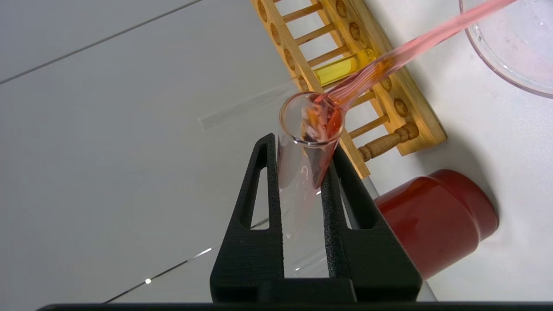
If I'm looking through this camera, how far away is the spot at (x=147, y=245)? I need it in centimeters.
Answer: 42.1 centimeters
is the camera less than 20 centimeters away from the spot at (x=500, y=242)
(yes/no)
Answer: no
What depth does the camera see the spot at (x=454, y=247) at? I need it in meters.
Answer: 0.224 meters
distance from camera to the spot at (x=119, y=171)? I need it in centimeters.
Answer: 43.7 centimeters
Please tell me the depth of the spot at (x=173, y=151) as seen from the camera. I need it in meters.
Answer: 0.444 meters
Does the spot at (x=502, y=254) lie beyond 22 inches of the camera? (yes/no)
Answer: no
